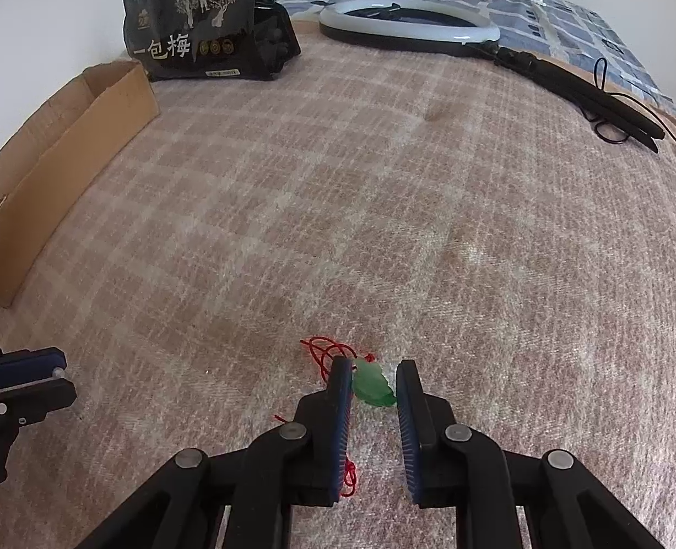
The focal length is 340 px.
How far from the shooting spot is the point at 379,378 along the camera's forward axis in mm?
138

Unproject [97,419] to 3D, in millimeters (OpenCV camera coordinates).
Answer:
(-138, 80, 143)

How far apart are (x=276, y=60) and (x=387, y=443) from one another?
1.156ft

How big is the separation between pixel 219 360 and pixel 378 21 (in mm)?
379

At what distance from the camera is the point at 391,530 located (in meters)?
0.112

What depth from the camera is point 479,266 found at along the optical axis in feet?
0.564

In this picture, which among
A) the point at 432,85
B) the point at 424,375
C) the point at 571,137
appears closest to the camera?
the point at 424,375

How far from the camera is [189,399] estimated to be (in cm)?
14.8

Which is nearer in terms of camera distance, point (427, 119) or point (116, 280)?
point (116, 280)

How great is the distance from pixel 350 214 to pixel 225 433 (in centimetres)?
13.7

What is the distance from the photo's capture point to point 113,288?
0.607ft

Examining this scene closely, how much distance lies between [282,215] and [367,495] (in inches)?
6.23

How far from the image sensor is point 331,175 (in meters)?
0.216

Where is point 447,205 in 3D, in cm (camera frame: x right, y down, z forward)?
(6.6, -4.2, 19.5)

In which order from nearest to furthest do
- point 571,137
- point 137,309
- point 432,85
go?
1. point 137,309
2. point 571,137
3. point 432,85

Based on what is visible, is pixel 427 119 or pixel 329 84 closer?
pixel 427 119

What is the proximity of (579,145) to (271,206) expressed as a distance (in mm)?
261

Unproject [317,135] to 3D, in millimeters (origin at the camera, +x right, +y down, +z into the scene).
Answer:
(-17, -104, 239)

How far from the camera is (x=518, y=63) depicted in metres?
0.286

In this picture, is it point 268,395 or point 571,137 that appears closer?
point 268,395

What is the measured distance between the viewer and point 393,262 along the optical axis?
177 mm

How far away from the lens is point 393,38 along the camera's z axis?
0.310m

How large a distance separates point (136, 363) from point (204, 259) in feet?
0.236
